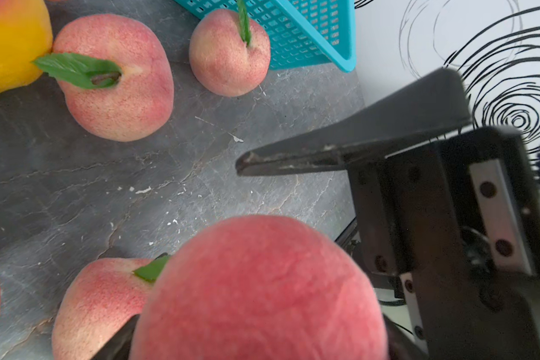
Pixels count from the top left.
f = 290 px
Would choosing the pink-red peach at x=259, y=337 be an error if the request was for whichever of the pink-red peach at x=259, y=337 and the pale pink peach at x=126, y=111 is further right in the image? no
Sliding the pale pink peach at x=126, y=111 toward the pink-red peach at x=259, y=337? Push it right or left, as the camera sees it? right
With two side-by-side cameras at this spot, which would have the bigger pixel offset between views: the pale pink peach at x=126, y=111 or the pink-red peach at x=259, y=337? the pink-red peach
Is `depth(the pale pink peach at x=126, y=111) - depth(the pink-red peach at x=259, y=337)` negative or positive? positive
